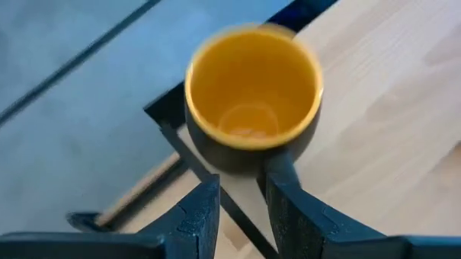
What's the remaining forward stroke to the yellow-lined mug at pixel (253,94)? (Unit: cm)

11.7 centimeters

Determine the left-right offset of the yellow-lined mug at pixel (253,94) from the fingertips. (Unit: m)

0.019 meters right

